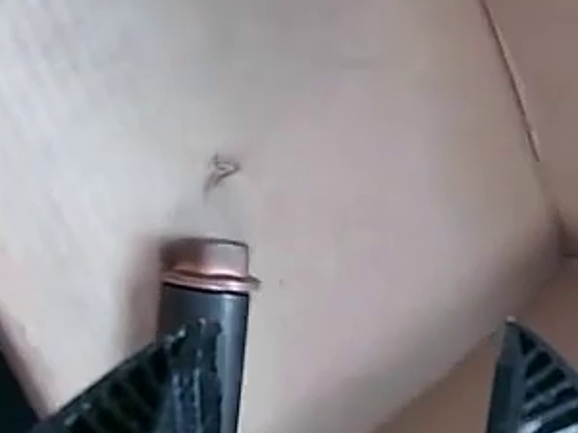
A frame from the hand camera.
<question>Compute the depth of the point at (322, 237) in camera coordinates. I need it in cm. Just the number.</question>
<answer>22.0</answer>
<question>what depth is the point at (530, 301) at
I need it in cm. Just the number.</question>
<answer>26.1</answer>
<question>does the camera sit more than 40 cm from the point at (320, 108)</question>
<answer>No</answer>
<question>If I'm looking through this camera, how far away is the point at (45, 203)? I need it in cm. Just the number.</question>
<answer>18.2</answer>
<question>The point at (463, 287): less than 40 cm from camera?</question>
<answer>Yes</answer>
